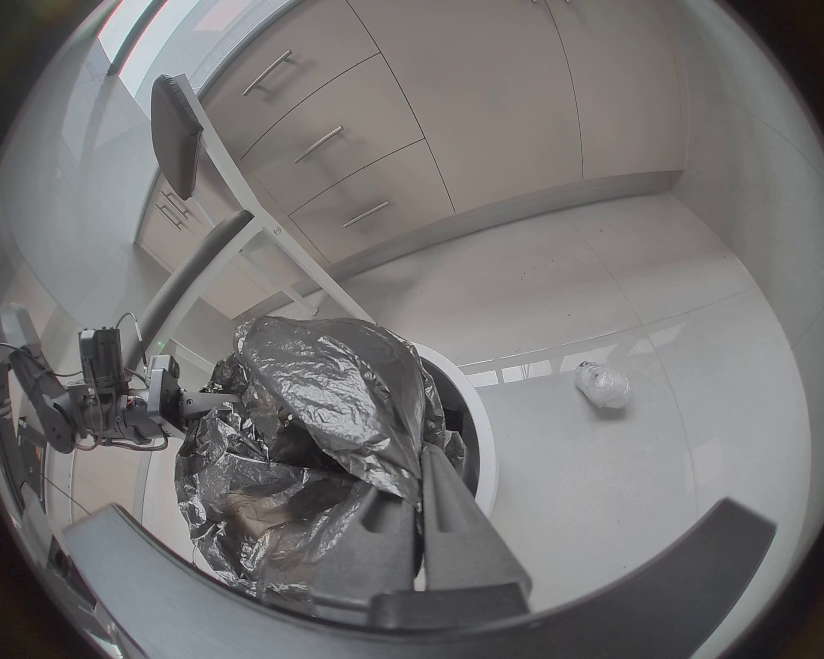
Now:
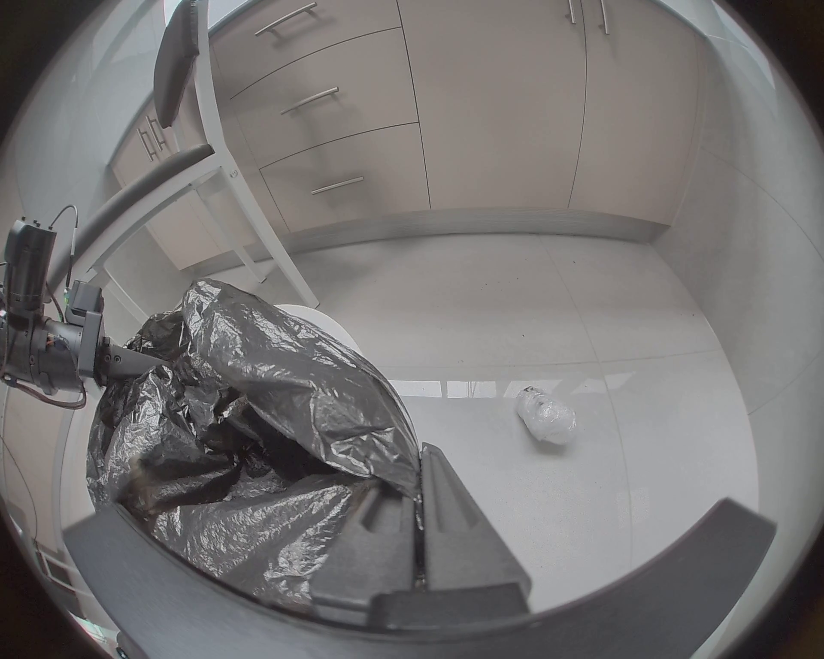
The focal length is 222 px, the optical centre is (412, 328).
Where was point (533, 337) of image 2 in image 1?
[578, 314]
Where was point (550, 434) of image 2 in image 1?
[609, 400]
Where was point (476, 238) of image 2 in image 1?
[504, 228]
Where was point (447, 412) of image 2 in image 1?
[514, 396]
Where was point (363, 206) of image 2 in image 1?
[393, 226]
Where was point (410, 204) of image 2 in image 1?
[437, 214]
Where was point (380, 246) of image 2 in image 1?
[417, 257]
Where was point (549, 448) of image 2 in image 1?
[610, 414]
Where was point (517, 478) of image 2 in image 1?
[585, 444]
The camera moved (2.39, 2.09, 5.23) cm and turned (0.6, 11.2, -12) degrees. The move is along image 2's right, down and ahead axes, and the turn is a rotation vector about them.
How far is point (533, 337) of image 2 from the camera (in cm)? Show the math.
Same point in image 1: (578, 314)
Lens distortion: too large to triangulate
Depth ≈ 39.8 cm
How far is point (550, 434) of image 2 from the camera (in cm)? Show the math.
Same point in image 1: (609, 400)
Lens distortion: too large to triangulate
Depth ≈ 25.3 cm
